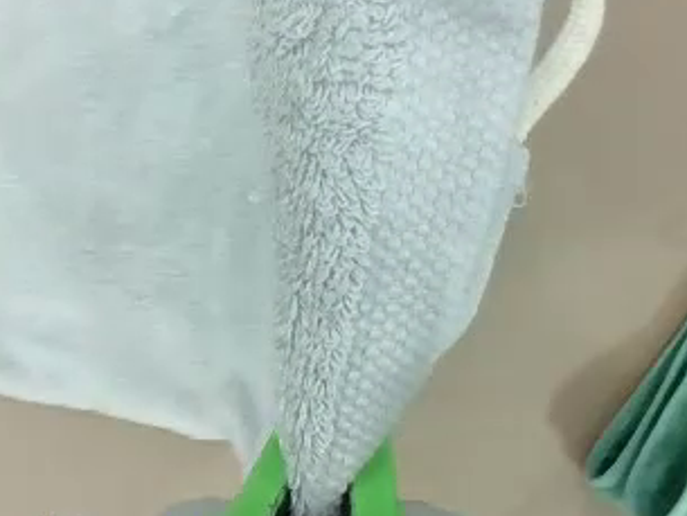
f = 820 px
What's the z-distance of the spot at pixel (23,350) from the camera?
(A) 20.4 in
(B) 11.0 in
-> B
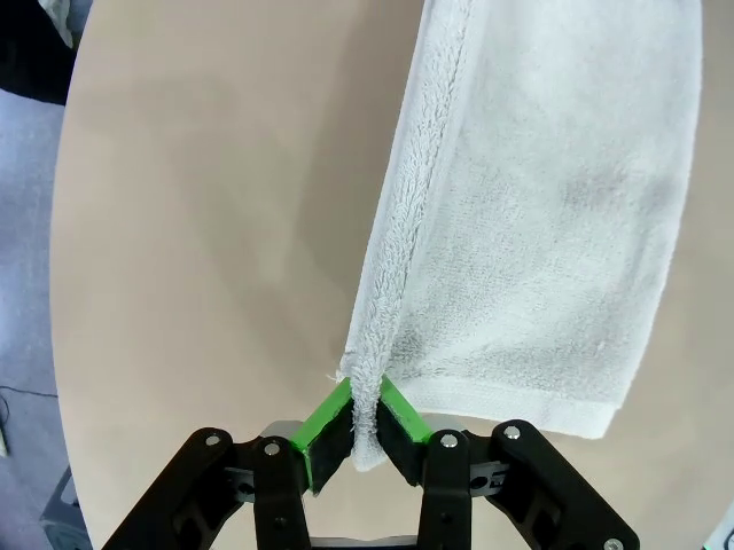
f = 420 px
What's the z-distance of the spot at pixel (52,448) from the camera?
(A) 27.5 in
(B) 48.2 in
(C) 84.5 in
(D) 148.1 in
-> B
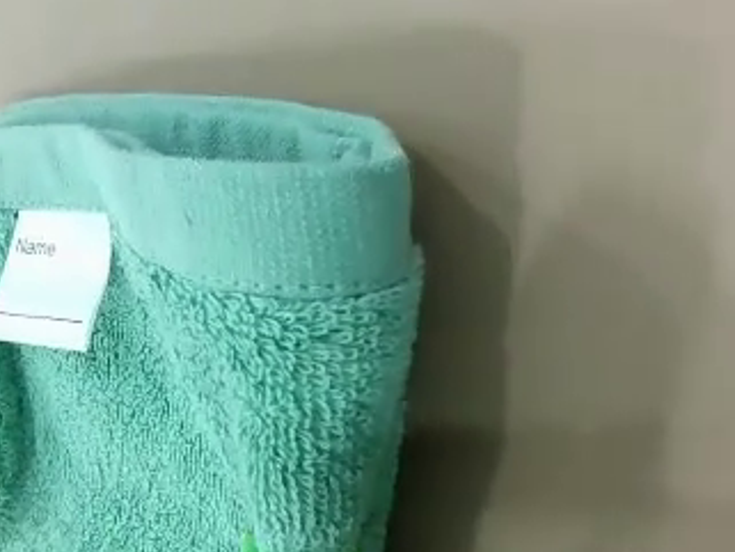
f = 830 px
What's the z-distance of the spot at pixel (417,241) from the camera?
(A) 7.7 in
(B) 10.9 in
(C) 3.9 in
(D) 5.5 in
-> D
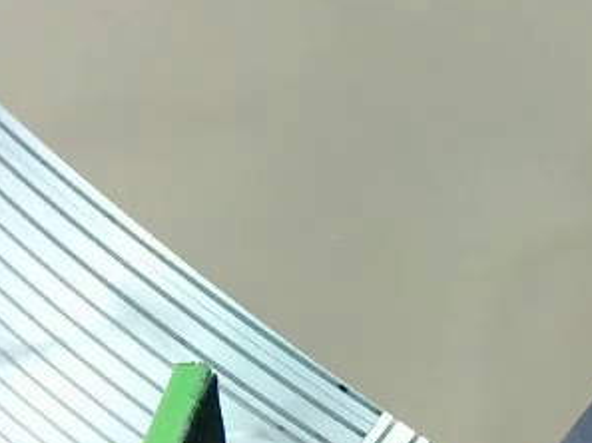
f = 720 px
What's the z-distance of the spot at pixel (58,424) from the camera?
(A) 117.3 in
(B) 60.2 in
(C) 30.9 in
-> C
